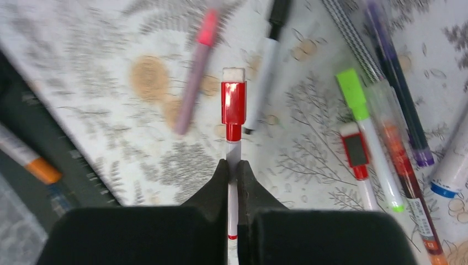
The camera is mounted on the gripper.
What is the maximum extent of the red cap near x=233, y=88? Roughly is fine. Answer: 32 mm
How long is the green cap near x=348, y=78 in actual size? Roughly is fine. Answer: 35 mm
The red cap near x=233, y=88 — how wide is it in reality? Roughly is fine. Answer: 13 mm
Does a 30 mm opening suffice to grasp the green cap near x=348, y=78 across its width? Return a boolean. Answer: True
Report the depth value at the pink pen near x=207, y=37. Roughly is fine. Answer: 178 mm
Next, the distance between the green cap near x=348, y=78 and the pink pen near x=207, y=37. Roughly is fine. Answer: 104 mm
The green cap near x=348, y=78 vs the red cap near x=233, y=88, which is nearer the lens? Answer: The red cap
